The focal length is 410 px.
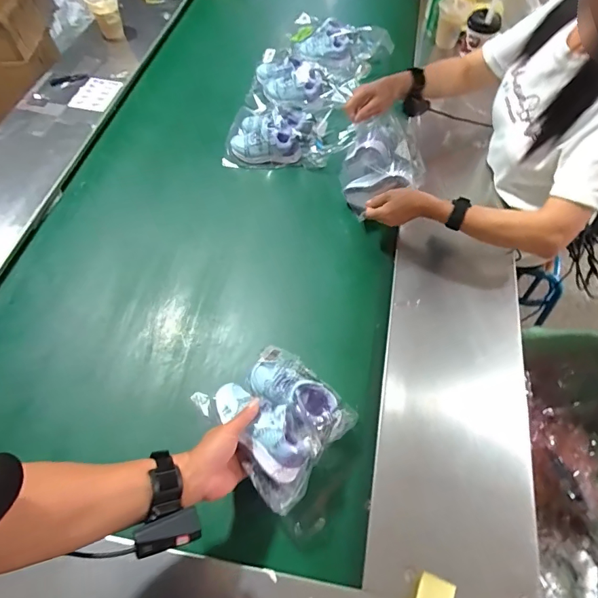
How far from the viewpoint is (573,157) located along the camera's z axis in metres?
0.698

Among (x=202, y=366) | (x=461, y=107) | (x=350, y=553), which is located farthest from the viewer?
(x=461, y=107)

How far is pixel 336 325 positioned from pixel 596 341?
562 millimetres

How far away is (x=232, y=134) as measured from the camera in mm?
1056

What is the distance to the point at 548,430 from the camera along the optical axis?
1080mm

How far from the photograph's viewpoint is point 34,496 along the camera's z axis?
0.409 meters

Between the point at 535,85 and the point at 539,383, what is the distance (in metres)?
0.721

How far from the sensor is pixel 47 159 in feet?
3.243

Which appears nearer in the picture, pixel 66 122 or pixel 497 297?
pixel 497 297

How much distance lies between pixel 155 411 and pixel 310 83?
3.051 feet

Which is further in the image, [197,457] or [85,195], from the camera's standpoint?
[85,195]

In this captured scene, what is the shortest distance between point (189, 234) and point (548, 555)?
116.4 centimetres

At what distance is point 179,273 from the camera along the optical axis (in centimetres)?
88.3

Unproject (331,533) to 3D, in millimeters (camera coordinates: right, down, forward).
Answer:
(50, 354, 603)

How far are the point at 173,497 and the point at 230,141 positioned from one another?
2.734 ft

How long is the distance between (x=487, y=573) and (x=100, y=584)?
0.548 m

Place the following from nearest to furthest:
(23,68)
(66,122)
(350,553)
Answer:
(350,553), (66,122), (23,68)

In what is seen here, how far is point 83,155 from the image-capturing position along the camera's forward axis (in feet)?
3.455

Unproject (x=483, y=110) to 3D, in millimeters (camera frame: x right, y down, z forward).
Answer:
(549, -558, 1207)

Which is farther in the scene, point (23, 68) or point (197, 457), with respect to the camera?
point (23, 68)

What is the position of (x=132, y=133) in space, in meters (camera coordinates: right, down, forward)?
(-0.451, -0.448, 1.127)

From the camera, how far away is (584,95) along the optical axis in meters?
0.693

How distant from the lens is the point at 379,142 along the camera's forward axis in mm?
843
